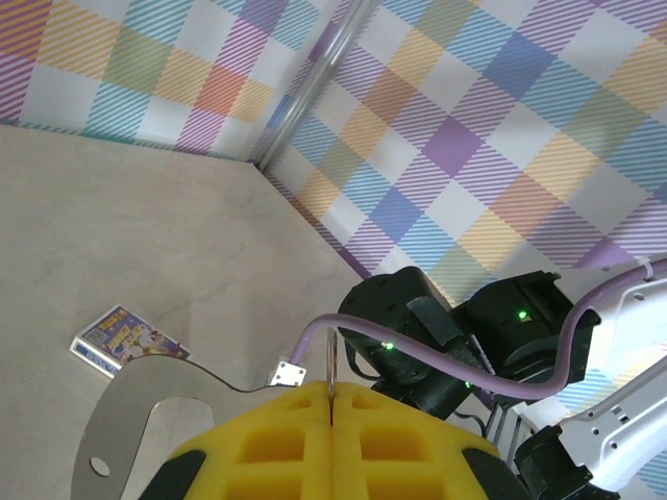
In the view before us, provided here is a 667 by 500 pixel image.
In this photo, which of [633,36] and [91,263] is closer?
[91,263]

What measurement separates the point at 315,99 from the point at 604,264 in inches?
26.30

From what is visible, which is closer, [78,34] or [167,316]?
[167,316]

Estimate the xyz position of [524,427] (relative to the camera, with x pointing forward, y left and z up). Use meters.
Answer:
(0.745, -0.362, -0.324)

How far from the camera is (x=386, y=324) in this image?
27.1cm

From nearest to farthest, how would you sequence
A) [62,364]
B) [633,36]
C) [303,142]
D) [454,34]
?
[62,364] < [633,36] < [454,34] < [303,142]

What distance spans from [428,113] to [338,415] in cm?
82.9

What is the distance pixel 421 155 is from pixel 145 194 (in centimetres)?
52.7

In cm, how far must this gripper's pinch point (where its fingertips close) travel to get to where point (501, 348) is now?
23.6

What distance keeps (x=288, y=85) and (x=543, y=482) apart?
0.832 meters

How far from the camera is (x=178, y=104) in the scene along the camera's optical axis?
2.394ft

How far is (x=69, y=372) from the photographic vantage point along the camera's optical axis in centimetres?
33.2

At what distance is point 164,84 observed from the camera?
0.681 meters

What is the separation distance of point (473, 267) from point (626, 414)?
42.1 cm

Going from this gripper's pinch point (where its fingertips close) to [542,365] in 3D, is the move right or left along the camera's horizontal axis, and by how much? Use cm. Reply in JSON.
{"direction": "right", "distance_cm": 14.5}

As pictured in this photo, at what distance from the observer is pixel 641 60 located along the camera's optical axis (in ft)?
2.103

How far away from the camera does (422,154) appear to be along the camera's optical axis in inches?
32.69

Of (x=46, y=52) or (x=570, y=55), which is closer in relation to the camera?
(x=46, y=52)

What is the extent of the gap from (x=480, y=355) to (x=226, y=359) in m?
0.269

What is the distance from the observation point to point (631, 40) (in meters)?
0.645

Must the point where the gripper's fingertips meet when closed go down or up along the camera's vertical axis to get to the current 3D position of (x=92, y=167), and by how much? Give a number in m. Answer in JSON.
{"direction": "up", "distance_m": 0.153}

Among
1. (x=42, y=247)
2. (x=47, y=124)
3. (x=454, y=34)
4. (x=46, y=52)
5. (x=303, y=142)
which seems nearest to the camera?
(x=42, y=247)

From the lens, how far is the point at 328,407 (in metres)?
0.077

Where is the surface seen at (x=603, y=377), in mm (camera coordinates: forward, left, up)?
(693, -473, -216)

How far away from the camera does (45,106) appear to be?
57.2 cm

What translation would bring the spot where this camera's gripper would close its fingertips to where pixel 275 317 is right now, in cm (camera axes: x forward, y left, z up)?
(46.3, 7.1, -5.4)

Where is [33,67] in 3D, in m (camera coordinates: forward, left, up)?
(0.530, 0.384, 0.241)
